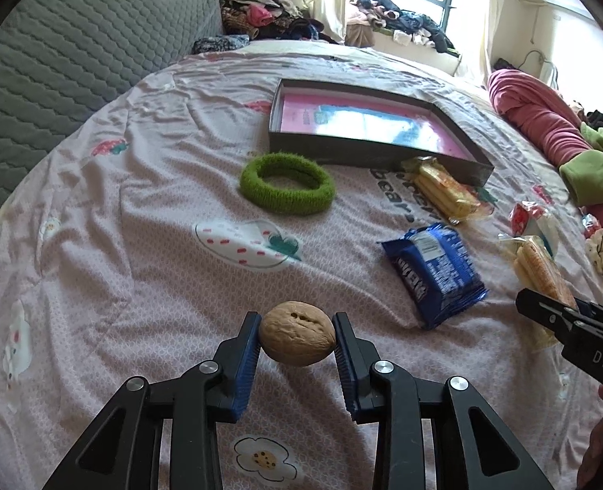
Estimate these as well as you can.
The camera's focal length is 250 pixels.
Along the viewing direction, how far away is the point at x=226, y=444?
9.2 cm.
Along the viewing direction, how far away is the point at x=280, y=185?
21.8 cm.
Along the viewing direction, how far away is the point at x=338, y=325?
10.0 cm.
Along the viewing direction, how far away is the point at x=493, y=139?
41.1 cm.
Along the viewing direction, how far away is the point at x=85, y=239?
15.7 cm.
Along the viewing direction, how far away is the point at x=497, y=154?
35.4 cm.
